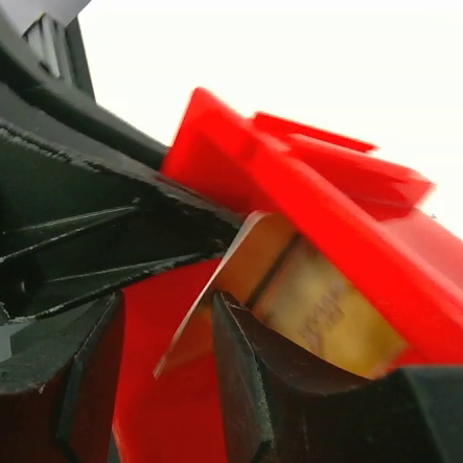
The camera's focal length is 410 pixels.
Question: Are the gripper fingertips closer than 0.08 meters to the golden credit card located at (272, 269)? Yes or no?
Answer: yes

